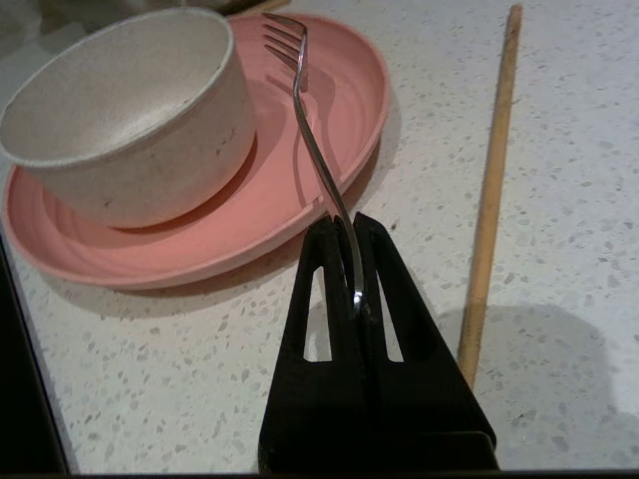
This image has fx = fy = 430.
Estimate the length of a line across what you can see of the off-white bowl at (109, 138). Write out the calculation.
True size: about 9.4 cm
Edge pixels: (34, 176), (241, 72)
Size in the image = sqrt((241 - 34)^2 + (176 - 72)^2) = 232 px
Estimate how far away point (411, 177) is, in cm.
19.8
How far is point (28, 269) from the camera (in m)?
0.23
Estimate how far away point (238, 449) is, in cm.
14.3
